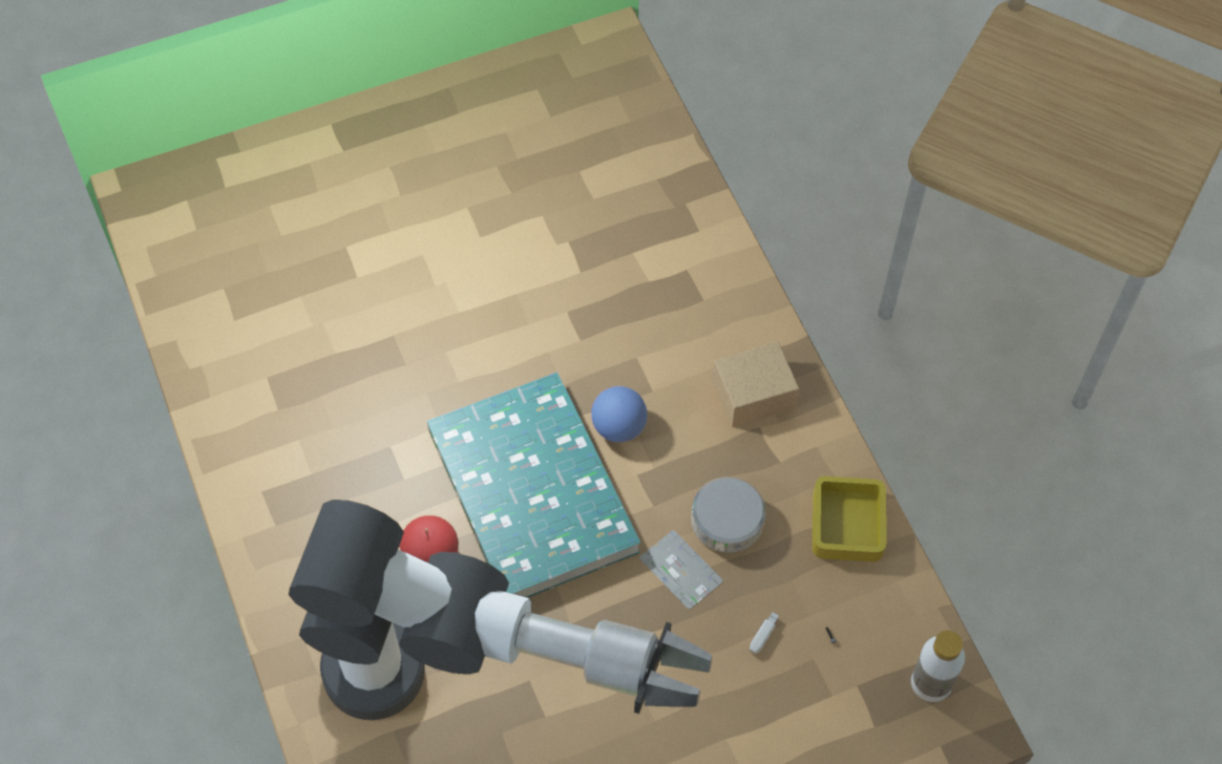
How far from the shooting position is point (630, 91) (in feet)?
8.204

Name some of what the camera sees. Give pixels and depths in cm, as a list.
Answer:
- card (681, 569): 215.8 cm
- book (533, 486): 217.8 cm

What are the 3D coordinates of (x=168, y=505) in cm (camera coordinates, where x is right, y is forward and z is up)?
(-76.1, 322.0, -21.3)

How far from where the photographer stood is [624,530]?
7.056 feet

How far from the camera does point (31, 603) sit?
3130mm

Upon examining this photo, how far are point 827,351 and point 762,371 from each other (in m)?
1.165

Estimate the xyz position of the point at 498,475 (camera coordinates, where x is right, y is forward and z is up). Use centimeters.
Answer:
(-13.1, 218.5, -10.9)

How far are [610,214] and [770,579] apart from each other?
21.24 inches

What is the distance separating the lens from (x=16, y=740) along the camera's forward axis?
118.61 inches

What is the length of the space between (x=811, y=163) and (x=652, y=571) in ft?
5.246

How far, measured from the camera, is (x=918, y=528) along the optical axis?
10.521ft

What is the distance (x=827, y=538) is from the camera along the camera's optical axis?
2176 mm

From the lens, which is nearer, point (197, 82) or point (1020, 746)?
point (1020, 746)

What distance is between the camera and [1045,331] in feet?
11.162

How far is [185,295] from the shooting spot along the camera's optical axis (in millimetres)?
2338

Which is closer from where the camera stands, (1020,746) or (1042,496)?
(1020,746)

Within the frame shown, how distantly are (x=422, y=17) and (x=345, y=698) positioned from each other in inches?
35.53

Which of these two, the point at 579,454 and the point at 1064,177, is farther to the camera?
the point at 1064,177
